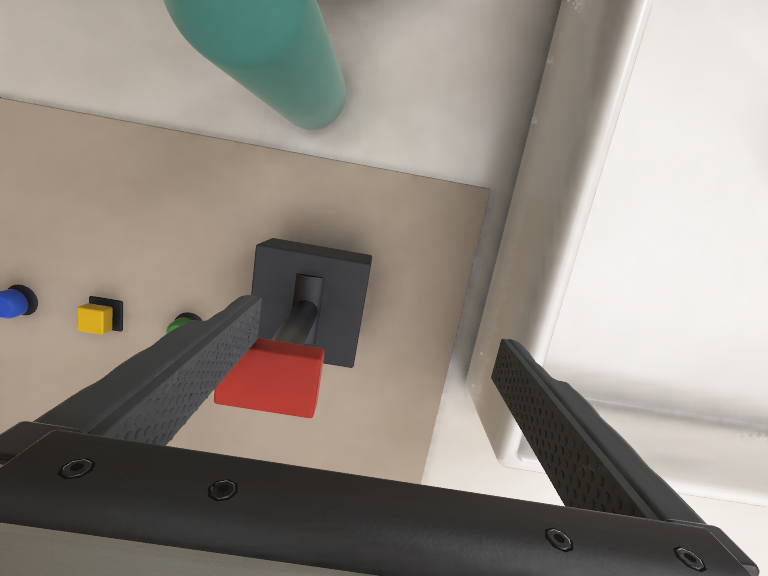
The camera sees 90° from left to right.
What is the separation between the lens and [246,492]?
0.212ft

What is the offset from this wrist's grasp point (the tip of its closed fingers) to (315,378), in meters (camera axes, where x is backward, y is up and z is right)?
(0.004, -0.021, -0.034)

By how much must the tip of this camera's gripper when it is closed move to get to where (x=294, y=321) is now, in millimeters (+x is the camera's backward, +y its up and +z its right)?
(-52, 5, -58)

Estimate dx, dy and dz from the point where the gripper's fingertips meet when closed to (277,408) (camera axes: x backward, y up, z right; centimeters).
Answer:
(-0.2, -3.8, -5.6)

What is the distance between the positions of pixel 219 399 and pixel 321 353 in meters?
0.061

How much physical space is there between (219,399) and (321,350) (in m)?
0.061

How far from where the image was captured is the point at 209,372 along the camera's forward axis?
0.143 metres

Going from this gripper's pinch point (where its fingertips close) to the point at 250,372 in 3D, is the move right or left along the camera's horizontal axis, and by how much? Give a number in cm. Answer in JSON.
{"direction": "left", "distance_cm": 6.8}

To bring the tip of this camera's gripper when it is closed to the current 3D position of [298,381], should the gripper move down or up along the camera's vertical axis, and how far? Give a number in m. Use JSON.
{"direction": "down", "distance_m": 0.022}

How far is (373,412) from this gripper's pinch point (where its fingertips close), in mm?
218

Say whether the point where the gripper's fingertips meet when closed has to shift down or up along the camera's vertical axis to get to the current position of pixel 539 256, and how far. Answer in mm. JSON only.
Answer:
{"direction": "up", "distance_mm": 49}

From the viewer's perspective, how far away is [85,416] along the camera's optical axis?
9.0 cm

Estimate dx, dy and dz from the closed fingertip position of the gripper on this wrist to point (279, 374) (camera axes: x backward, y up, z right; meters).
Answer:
(0.004, -0.018, -0.053)

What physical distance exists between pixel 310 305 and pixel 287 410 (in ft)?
0.327

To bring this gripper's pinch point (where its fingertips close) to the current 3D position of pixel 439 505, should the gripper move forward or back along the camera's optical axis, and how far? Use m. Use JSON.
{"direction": "back", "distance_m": 0.137}

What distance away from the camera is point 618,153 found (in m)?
0.330

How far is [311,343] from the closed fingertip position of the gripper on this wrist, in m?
0.119

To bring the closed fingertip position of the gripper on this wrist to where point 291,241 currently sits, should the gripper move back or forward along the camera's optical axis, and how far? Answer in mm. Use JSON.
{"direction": "forward", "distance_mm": 126}

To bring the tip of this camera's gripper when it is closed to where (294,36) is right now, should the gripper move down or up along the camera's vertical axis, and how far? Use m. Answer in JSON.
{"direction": "up", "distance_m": 0.134}

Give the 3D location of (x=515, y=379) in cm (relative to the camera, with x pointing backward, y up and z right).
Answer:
(-17.9, -4.3, 6.2)
